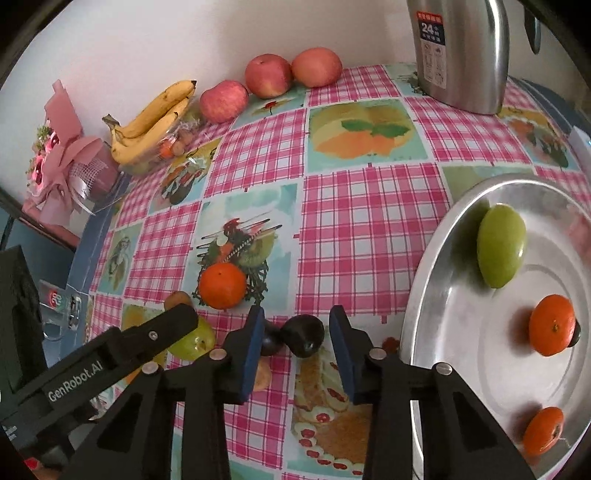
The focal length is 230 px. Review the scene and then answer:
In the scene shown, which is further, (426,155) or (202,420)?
(426,155)

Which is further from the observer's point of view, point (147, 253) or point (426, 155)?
point (147, 253)

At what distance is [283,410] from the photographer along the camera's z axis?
130mm

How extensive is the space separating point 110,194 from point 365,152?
58.8cm

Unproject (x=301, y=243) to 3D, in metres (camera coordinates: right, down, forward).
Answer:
(0.005, -0.008, 0.175)

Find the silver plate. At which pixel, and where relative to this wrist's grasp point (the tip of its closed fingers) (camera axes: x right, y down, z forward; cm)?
(425, 295), offset (6.7, -1.5, -2.7)

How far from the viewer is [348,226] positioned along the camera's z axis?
0.545ft

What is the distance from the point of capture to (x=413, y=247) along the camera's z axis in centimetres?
14.2

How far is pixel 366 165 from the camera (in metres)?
0.18

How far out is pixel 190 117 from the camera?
0.30 m

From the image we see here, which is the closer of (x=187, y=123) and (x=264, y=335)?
(x=264, y=335)

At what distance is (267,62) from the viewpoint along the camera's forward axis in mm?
247

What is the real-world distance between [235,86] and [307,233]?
278 millimetres

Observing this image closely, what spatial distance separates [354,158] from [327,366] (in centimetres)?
17.2

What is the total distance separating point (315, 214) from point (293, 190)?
3.6cm

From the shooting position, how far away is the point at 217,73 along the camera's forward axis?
293 millimetres

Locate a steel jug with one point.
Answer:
(462, 52)

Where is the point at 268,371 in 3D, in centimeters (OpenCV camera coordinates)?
(-1.7, 7.7, 13.4)

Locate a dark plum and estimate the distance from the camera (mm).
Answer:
[303,336], 127 mm

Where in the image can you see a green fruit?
[501, 246]

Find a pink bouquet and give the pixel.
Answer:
(63, 163)

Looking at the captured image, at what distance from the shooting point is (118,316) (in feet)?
0.76
